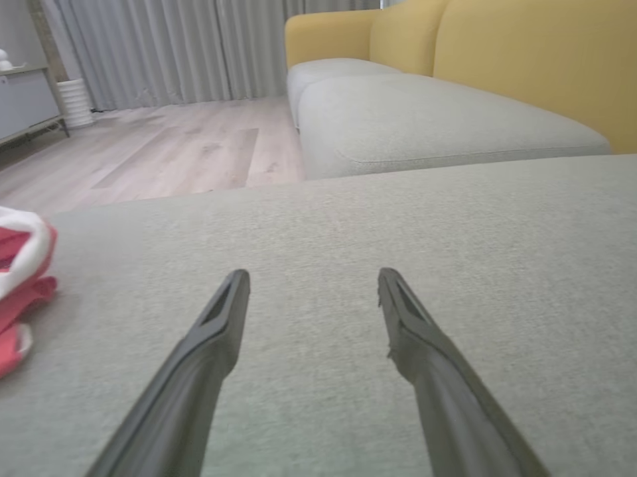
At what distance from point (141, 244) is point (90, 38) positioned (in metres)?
3.886

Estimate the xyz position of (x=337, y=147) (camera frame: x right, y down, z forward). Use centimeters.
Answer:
(3.8, -18.1, 65.5)

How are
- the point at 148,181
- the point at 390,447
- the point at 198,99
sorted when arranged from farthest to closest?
the point at 198,99, the point at 148,181, the point at 390,447

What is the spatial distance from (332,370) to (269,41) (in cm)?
367.0

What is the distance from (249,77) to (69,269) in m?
3.542

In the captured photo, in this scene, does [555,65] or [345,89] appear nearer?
[555,65]

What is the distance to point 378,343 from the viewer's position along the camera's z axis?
17.4cm

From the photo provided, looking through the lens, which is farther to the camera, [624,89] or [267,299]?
[624,89]

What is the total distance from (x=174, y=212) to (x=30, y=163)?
7.306ft

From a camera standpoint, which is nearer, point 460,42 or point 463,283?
point 463,283

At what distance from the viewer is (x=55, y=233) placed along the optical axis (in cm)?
21.7

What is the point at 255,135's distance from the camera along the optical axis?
207.1 centimetres

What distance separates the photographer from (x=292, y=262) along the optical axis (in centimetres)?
24.0

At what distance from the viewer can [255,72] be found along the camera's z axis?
10.912 feet

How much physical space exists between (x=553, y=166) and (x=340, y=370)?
0.381 meters

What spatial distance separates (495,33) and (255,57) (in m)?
2.775

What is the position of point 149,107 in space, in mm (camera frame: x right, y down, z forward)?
(-1732, -1347, 3316)

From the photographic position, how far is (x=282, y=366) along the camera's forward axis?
167 millimetres

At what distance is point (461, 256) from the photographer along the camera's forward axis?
23.0 cm

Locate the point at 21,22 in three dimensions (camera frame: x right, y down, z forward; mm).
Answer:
(-2254, -1650, 2347)

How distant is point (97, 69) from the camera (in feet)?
10.313

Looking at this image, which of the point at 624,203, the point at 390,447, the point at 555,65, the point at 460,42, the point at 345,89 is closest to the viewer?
the point at 390,447

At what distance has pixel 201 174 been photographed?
152.7cm
